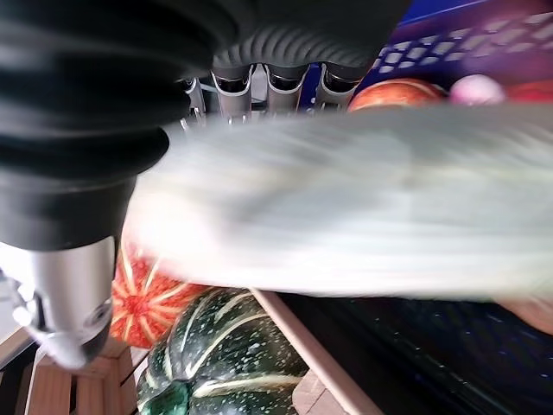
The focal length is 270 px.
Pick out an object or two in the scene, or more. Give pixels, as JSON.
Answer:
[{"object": "cabbage", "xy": [346, 202]}, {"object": "dark green striped squash", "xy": [220, 358]}]

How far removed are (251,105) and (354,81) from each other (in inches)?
1.97

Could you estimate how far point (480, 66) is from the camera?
0.993 feet

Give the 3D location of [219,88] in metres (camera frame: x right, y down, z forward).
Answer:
(-0.019, -0.057, 0.119)

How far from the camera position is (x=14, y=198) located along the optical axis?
0.166 ft

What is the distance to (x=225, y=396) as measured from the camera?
0.269 metres

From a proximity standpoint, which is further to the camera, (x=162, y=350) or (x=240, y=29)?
(x=162, y=350)

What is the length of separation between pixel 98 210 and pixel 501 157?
0.135 m

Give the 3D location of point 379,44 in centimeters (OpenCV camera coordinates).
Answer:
(3.6, -5.5, 8.6)

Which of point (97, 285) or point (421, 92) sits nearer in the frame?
point (97, 285)

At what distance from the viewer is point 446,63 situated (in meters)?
0.319

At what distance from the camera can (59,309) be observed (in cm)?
7.2

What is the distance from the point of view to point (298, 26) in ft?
0.219

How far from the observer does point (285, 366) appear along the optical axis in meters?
0.271

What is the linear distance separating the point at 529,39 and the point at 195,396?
474 millimetres

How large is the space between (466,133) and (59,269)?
13.4 centimetres

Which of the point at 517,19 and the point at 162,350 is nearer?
the point at 517,19

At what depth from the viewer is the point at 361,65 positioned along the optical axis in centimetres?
9.7
